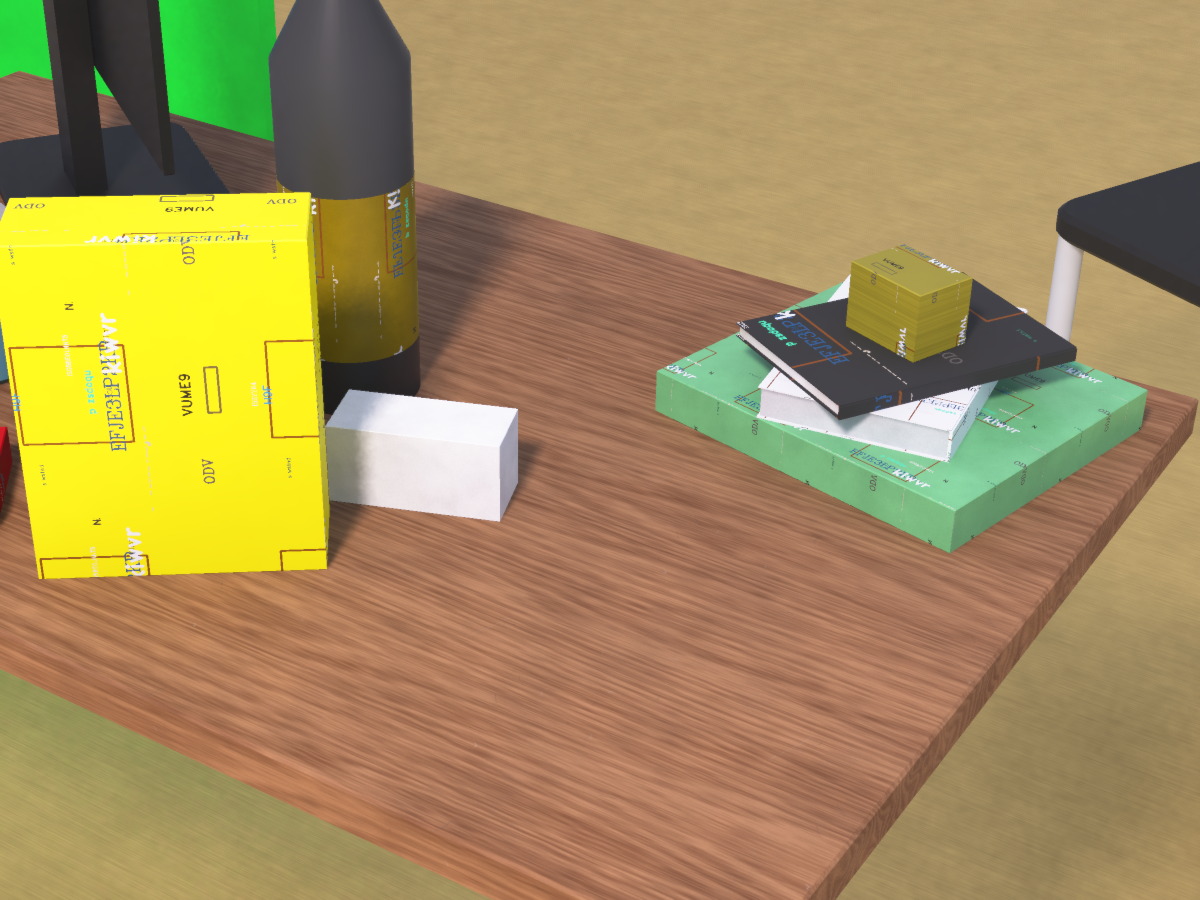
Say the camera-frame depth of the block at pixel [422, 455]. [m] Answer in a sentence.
From the viewpoint of this photo, the block at pixel [422, 455] is 1.21 meters away.
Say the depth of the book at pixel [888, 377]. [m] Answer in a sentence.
From the viewpoint of this photo, the book at pixel [888, 377] is 1.26 meters away.
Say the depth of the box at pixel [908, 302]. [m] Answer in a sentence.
From the viewpoint of this photo, the box at pixel [908, 302] is 1.26 meters away.
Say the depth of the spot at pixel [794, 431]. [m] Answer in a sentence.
From the viewpoint of this photo, the spot at pixel [794, 431] is 1.26 meters away.
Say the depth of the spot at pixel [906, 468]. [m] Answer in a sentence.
From the viewpoint of this photo, the spot at pixel [906, 468] is 1.23 meters away.
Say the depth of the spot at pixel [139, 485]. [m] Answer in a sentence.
From the viewpoint of this photo, the spot at pixel [139, 485] is 1.14 meters away.
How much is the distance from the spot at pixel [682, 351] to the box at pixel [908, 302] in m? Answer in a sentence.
The Euclidean distance from the spot at pixel [682, 351] to the box at pixel [908, 302] measures 0.21 meters.
